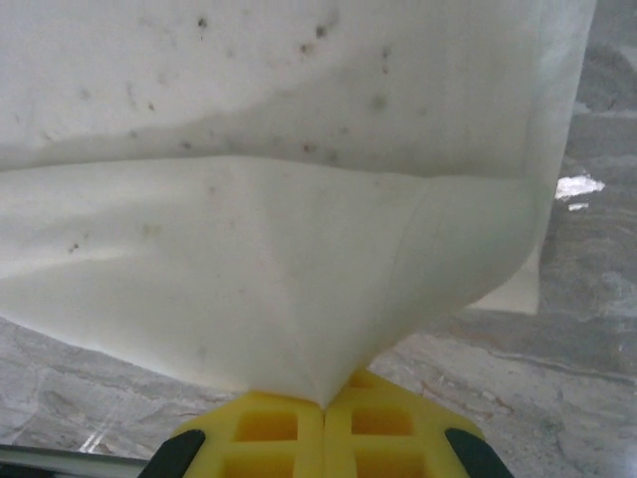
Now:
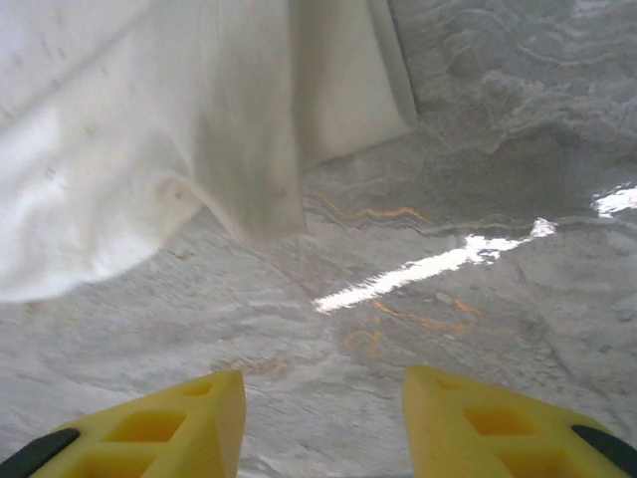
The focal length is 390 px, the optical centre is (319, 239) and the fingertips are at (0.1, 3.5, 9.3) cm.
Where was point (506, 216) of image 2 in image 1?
[568, 361]
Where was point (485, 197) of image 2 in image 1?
[558, 346]
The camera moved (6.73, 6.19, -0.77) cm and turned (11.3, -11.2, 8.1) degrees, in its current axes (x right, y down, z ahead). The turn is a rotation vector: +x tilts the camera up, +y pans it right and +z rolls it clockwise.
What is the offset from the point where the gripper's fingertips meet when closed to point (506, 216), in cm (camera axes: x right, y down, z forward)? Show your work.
In image 1: (568, 361)
Lens distortion: small
Corrected for the turn = (568, 361) rotated by (-11.3, 11.2, -8.1) degrees = (749, 430)
Shift in x = 749 − 506 = 243 px
Pixels from centre = 749 − 319 = 430 px
Depth = (focal length × move right − pixels from centre × move ahead) ÷ shift = (390 × 6.73 − 430 × (-0.77)) ÷ 243 = (2624.7 − (-331.1)) ÷ 243 = 2955.8 ÷ 243 = 12.2 cm
Right of the camera = (x − centre x) × depth ÷ focal length = (506 − 319) × 12.2 ÷ 390 = 5.8 cm
Down from the camera = (y − centre y) × depth ÷ focal length = (216 − 239) × 12.2 ÷ 390 = -0.7 cm
Offset = (right, down, depth) − fingertips = (5.8, -0.7, 12.2) − (0.1, 3.5, 9.3) = (5.7, -4.2, 2.9) cm
Between the fingers? no
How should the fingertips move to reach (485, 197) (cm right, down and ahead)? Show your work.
In image 1: (558, 346)
Lens distortion: small
Corrected for the turn = (558, 346) rotated by (-11.3, 11.2, -8.1) degrees = (728, 410)
Shift in x = 728 − 485 = 243 px
Pixels from centre = 728 − 319 = 409 px
Depth = (focal length × move right − pixels from centre × move ahead) ÷ shift = (390 × 6.73 − 409 × (-0.77)) ÷ 243 = (2624.7 − (-314.93)) ÷ 243 = 2939.63 ÷ 243 = 12.1 cm
Right of the camera = (x − centre x) × depth ÷ focal length = (485 − 319) × 12.1 ÷ 390 = 5.2 cm
Down from the camera = (y − centre y) × depth ÷ focal length = (197 − 239) × 12.1 ÷ 390 = -1.3 cm
Offset = (right, down, depth) − fingertips = (5.2, -1.3, 12.1) − (0.1, 3.5, 9.3) = (5.1, -4.8, 2.8) cm
Between the fingers? no
